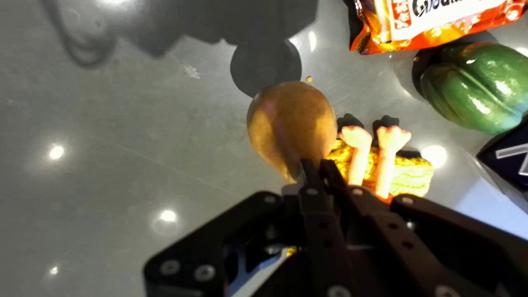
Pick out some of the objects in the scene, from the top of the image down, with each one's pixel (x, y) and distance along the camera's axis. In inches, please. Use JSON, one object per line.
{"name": "orange snack bag", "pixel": [389, 25], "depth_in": 10.4}
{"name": "green papaya", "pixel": [482, 86], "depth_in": 10.3}
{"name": "yellow toy figure", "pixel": [288, 123], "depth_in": 7.1}

